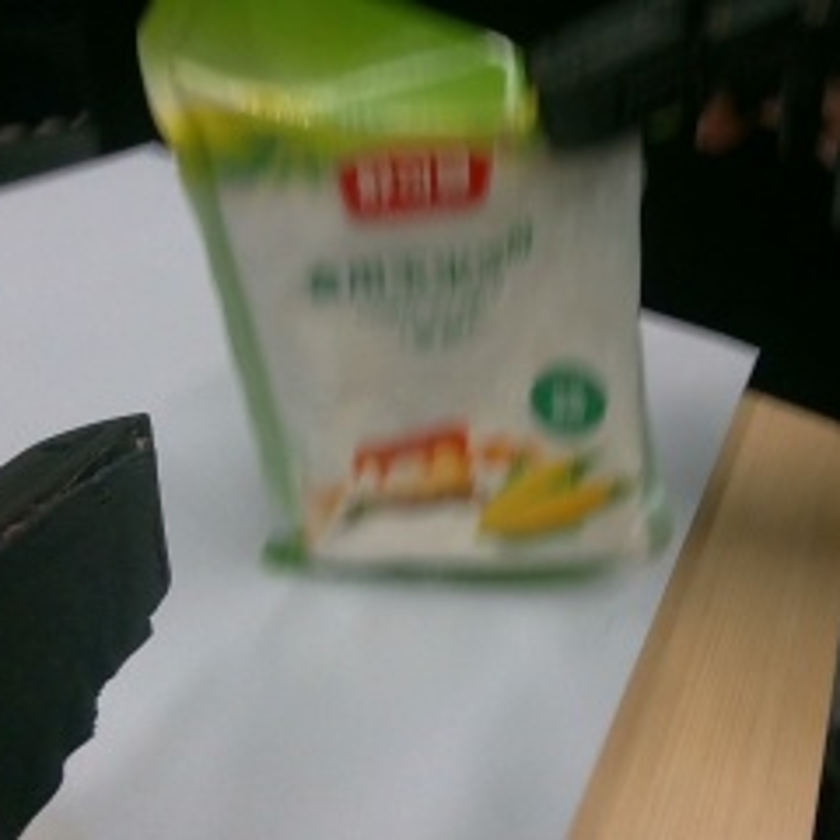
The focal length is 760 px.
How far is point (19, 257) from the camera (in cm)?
45.2
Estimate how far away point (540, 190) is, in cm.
21.0
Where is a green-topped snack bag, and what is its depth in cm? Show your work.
Location: (425, 243)
Opposite edges: (217, 296), (640, 266)
Size in pixels = √((640 - 217)² + (296 - 266)²) = 424 px
Real size ≈ 12.9 cm
Depth = focal length · real size / size in pixels = 760 · 12.9 / 424 = 23.1 cm
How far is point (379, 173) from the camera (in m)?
0.204
